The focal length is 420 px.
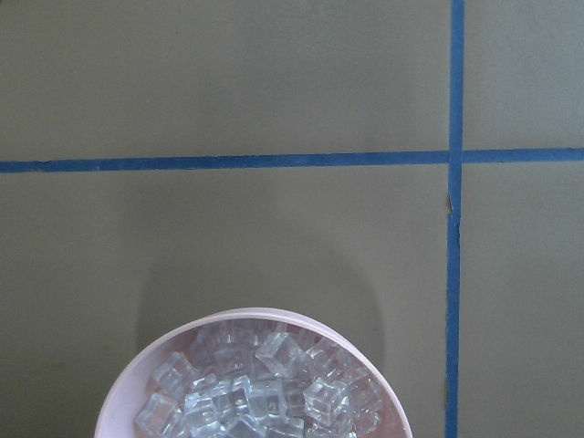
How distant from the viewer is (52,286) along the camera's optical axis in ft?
1.180

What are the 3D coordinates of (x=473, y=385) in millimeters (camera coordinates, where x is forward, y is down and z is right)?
(347, 138, 148)

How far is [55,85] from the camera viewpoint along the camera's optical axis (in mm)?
345

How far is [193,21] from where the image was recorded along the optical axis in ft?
1.099

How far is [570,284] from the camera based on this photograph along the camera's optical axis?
33.7cm

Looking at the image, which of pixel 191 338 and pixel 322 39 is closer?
pixel 191 338

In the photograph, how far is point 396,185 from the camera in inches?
13.27

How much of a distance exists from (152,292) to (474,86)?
12.13 inches

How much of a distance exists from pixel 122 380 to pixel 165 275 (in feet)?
0.355

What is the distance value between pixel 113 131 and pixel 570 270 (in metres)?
0.386

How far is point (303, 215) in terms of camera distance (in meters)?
0.343

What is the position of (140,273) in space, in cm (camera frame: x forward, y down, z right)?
(35.5, 4.7, -12.9)

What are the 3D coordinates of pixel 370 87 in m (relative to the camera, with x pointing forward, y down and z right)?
(0.332, -0.103, 0.060)

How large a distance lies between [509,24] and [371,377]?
0.282 metres

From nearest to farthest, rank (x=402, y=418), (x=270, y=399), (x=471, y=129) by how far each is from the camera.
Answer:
(x=402, y=418), (x=270, y=399), (x=471, y=129)

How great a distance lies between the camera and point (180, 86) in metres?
0.340

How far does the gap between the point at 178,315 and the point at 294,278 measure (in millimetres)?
103

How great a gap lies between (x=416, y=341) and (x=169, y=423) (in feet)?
0.661

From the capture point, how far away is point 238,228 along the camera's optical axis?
1.139ft

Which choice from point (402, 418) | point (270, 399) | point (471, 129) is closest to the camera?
point (402, 418)

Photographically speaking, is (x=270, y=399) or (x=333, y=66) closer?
(x=270, y=399)

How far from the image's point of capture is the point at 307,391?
0.947 feet
